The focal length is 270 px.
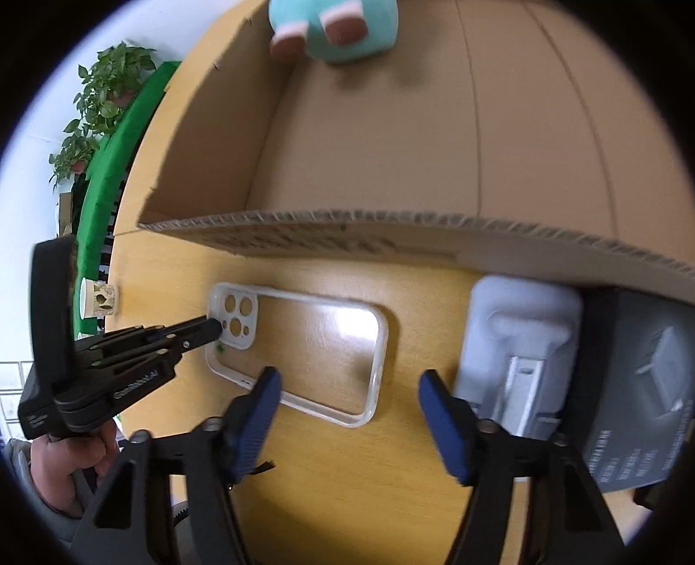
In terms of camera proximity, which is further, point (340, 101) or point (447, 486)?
point (340, 101)

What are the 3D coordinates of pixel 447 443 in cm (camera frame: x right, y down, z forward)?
(3.5, 5.1, 7.9)

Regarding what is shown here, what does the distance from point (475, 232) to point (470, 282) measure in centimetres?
8.2

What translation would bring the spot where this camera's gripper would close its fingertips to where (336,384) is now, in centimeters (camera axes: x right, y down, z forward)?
(-0.8, 1.8, 3.6)

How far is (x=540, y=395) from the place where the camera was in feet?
0.341

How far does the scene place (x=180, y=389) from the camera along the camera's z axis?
240 mm

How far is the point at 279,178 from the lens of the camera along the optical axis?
0.183 meters

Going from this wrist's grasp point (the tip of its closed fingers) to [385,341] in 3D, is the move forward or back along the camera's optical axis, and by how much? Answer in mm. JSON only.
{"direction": "forward", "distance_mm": 25}

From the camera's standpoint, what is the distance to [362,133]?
158mm

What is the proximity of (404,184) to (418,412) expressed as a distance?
0.135m

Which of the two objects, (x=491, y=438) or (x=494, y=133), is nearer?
(x=491, y=438)

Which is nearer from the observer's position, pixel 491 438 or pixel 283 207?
pixel 491 438

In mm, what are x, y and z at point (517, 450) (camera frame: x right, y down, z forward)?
(55, 49, 63)

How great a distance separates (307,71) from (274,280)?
200 mm

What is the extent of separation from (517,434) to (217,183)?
9.36 inches

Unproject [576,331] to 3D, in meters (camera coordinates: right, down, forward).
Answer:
(0.119, 0.017, 0.100)

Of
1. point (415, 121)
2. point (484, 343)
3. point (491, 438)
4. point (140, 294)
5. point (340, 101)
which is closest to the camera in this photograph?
point (491, 438)

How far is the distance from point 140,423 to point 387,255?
44.8 centimetres

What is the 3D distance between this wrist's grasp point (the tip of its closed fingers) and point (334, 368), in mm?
39

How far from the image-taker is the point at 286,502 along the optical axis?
0.179 meters

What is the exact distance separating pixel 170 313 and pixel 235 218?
0.758ft

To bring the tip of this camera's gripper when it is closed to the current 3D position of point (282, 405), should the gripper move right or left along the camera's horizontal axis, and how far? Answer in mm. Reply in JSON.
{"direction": "left", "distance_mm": 48}

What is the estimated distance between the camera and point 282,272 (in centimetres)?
18.6

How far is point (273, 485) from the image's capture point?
185 mm

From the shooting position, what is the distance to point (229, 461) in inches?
2.49

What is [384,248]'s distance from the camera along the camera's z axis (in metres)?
0.110

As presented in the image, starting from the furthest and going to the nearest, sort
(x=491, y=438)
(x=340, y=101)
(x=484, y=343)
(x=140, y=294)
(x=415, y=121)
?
(x=140, y=294) > (x=340, y=101) > (x=415, y=121) > (x=484, y=343) > (x=491, y=438)
